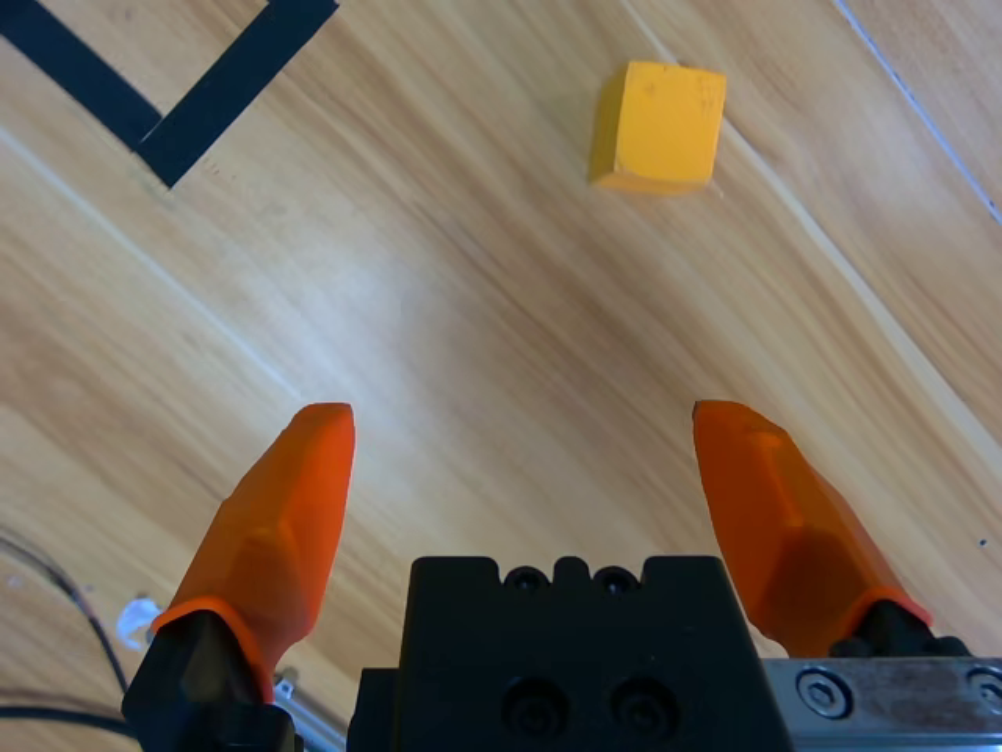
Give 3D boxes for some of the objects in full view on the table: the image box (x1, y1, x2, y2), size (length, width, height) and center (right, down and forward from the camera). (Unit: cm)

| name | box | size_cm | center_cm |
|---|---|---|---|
| yellow cube | [590, 61, 726, 194] | [4.3, 4.1, 4.0] | [5.9, -9.6, 24.8] |

